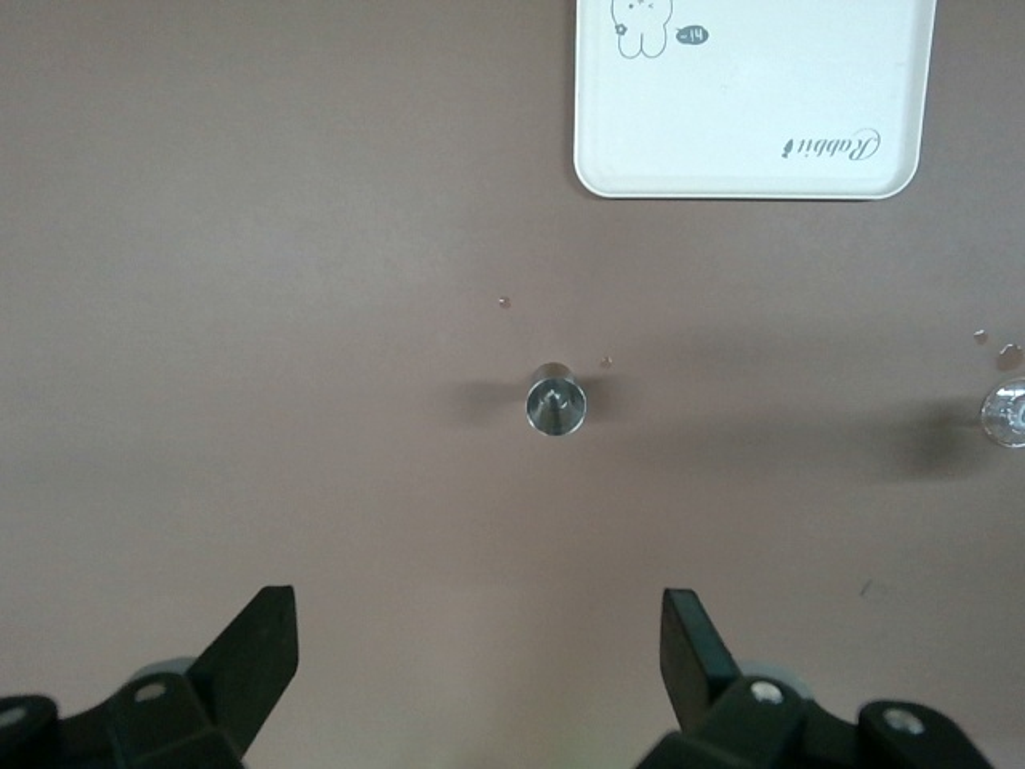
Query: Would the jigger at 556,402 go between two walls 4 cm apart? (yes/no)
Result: no
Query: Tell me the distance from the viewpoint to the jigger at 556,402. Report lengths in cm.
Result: ~50.2 cm
